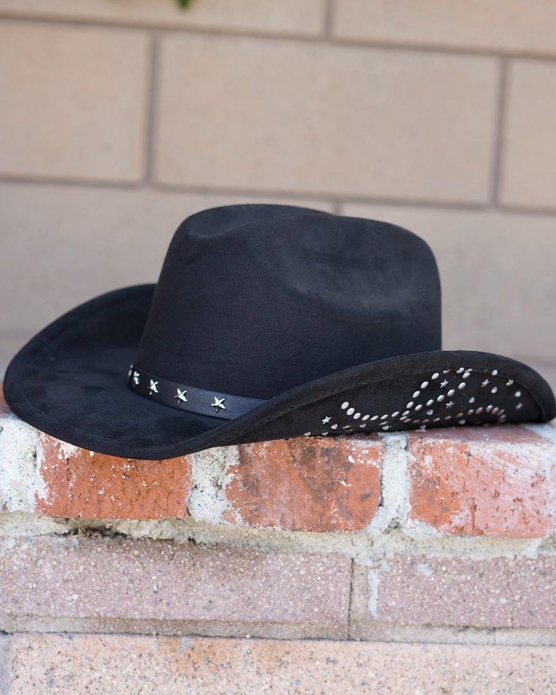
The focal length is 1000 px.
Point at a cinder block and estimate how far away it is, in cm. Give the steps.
Position in the image: (324, 120)
Endpoints: (157, 106), (491, 131)
Size in the image = sqrt((491 - 157)^2 + (131 - 106)^2) = 335 px
Physical size: about 39.9 cm
Distance = focal length * physical size / size in the image = 1000 * 39.9 / 335 = 119.1 cm
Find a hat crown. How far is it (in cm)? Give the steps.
Position in the image: (286, 298)
Endpoints: (150, 315), (437, 280)
Size in the image = sqrt((437 - 150)^2 + (315 - 280)^2) = 289 px
Physical size: about 18.1 cm
Distance = focal length * physical size / size in the image = 1000 * 18.1 / 289 = 62.6 cm
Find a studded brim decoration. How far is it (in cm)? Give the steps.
Position in the image: (435, 405)
Endpoints: (304, 434), (524, 390)
Size in the image = sqrt((524 - 304)^2 + (434 - 390)^2) = 224 px
Physical size: about 14.1 cm
Distance = focal length * physical size / size in the image = 1000 * 14.1 / 224 = 62.9 cm
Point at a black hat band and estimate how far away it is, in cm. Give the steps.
Position in the image: (190, 396)
Endpoints: (129, 381), (265, 401)
Size in the image = sqrt((265 - 129)^2 + (401 - 381)^2) = 137 px
Physical size: about 8.5 cm
Distance = focal length * physical size / size in the image = 1000 * 8.5 / 137 = 62.0 cm
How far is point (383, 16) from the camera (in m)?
1.186
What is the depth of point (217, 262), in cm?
62.2
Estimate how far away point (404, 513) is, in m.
0.632
